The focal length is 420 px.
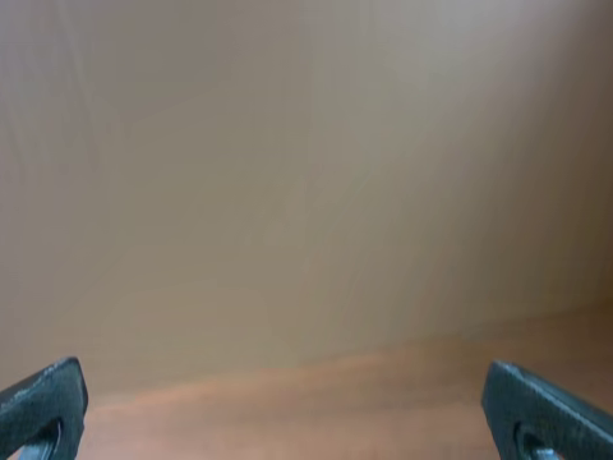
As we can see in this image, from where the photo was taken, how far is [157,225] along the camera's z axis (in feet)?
1.771

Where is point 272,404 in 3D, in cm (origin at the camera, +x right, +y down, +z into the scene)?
(-4.8, 24.4, 57.9)

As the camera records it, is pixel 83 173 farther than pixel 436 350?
No

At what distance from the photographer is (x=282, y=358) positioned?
64.2 centimetres

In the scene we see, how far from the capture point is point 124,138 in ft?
1.611

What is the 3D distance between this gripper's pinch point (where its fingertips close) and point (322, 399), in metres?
0.518

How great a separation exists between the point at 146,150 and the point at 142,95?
65 mm

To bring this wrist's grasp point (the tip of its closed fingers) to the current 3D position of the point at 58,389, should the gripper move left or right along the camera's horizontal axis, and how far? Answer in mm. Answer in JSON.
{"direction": "left", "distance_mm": 47}

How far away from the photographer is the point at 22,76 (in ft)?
1.478

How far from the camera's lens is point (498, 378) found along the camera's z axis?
0.092 m

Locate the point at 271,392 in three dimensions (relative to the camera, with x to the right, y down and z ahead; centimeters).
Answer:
(-5.1, 23.7, 60.1)

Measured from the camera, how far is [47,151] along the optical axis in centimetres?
48.8

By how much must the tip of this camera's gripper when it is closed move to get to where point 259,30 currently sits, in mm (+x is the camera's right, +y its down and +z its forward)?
(-49, -256, 361)

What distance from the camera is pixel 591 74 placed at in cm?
51.6

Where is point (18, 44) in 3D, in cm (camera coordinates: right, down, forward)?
(-31.4, -20.3, 43.8)

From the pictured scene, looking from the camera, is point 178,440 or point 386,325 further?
point 386,325

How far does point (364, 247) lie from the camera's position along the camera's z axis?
0.581 m

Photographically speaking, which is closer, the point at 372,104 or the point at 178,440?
the point at 372,104

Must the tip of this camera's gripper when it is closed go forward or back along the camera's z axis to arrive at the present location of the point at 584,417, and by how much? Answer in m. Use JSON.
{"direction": "back", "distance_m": 0.027}

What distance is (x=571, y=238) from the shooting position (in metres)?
0.606

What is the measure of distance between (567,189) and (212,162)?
0.481m

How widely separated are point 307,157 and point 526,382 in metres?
0.459

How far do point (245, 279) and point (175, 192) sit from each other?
6.07 inches

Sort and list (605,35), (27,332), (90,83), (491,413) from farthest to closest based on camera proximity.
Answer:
(27,332) > (605,35) > (90,83) > (491,413)

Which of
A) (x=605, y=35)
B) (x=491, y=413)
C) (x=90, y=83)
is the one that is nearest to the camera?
(x=491, y=413)

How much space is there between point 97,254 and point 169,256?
95 millimetres
